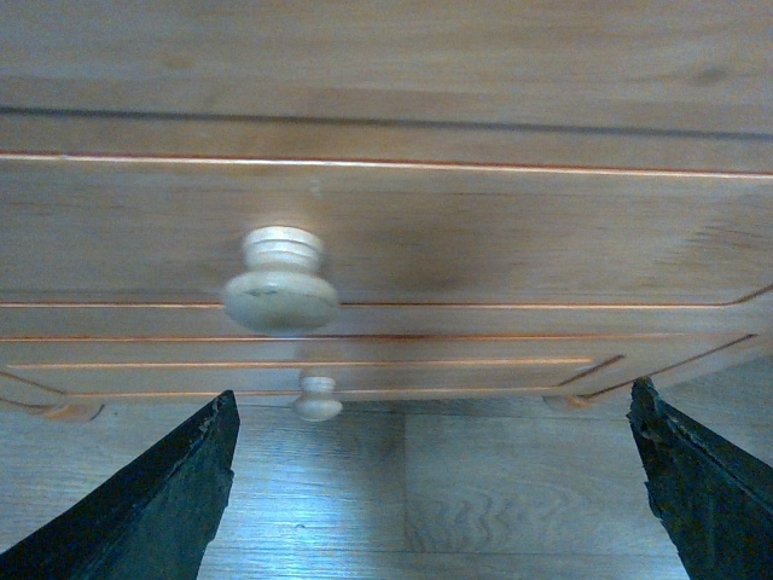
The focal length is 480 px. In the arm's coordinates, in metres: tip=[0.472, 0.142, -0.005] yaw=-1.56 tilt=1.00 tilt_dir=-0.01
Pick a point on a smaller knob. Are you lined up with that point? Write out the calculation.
Smaller knob: pixel (315, 405)
Where the gripper would land if lowered vertically: (376, 505)
Error right in the picture ≈ -0.037 m
Error up in the picture ≈ 0.033 m
Picture right, in the arm's axes = (cos(yaw), sin(yaw)) = (cos(-1.56), sin(-1.56)) = (0.011, -1.000)
Picture up, in the arm's axes = (-sin(yaw), cos(yaw)) = (1.000, 0.011)
Move = error right * picture right + error up * picture up = -0.037 * (0.011, -1.000) + 0.033 * (1.000, 0.011) = (0.033, 0.037) m
Target = tip + move = (0.472, 0.142) + (0.033, 0.037) = (0.505, 0.179) m
Distance to move = sqrt(0.033^2 + 0.037^2) = 0.050 m
Lined up (within 0.02 m)? 0.050 >= 0.02, so no
